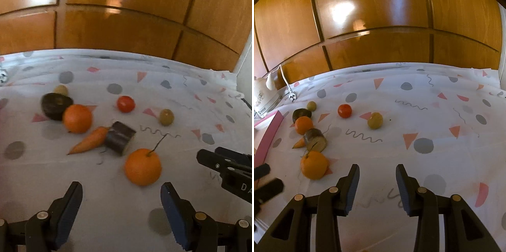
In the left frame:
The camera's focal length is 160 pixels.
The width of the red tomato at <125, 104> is 3.1 cm.
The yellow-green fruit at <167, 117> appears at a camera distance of 25.0 cm.
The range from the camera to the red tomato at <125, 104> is 24.8 cm.
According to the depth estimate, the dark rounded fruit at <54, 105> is 19.8 cm from the camera.
